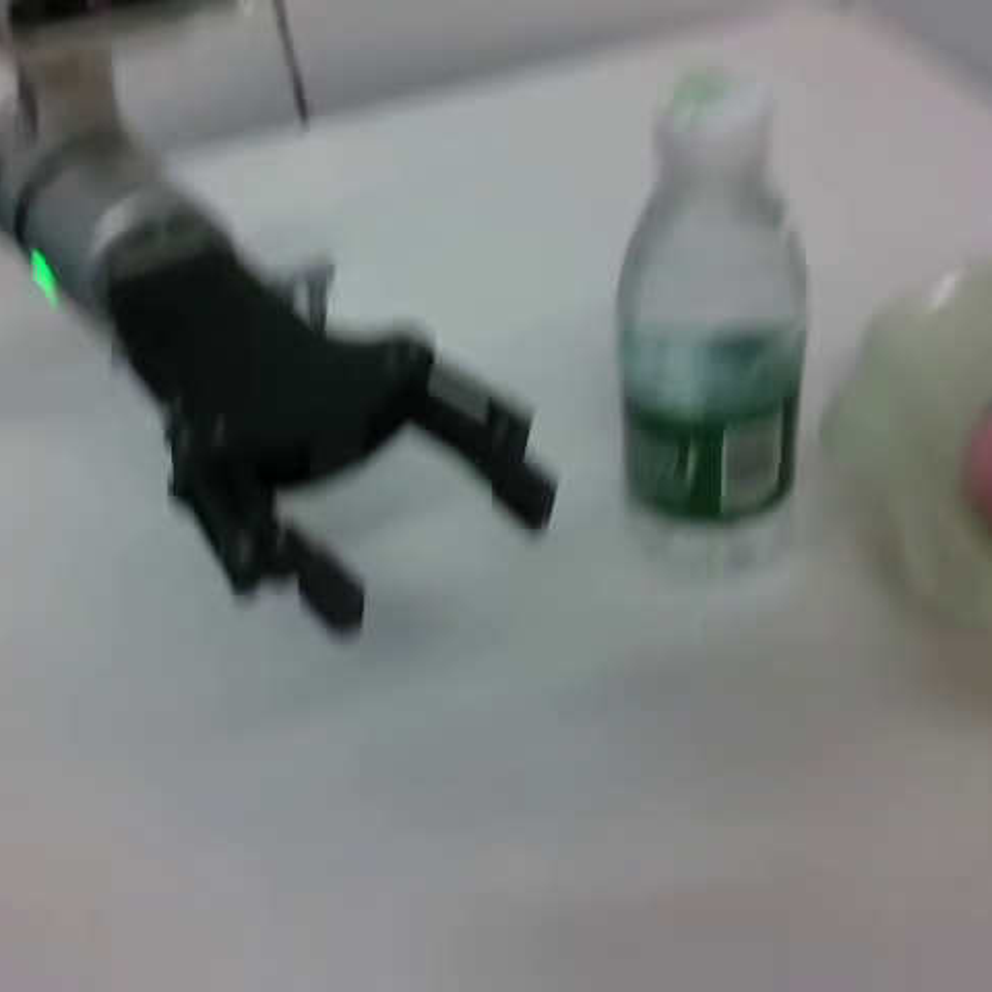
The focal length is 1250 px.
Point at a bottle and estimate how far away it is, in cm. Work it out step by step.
Position in the image: (711, 350)
Edges: (618, 295), (804, 295)
Span in pixels = 804 - 618 = 186 px
True span ≈ 5.5 cm
Depth = focal length · true span / span in pixels = 1250 · 5.5 / 186 = 37.0 cm
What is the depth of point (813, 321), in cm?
55.4
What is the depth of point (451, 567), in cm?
47.5
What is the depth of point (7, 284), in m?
0.693
